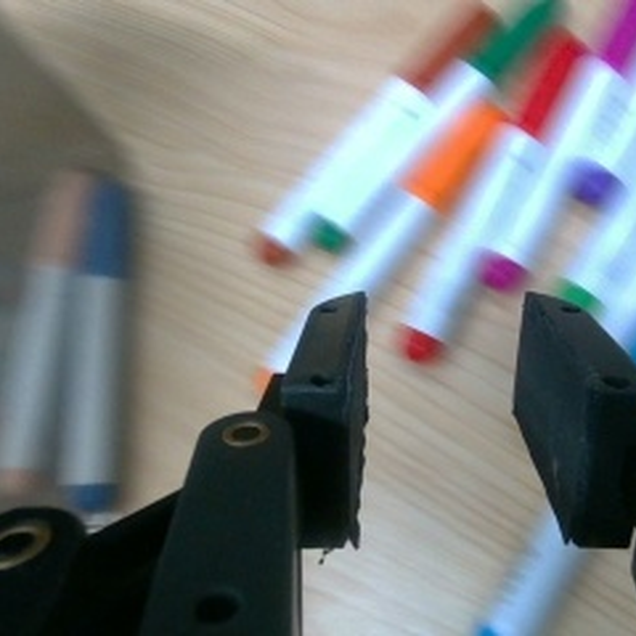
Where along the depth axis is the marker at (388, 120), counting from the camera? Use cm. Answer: 22.2 centimeters
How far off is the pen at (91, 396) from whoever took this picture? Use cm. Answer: 21.7 centimeters
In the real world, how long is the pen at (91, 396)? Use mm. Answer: 136 millimeters
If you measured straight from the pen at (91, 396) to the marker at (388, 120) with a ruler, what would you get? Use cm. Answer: 15.5 centimeters
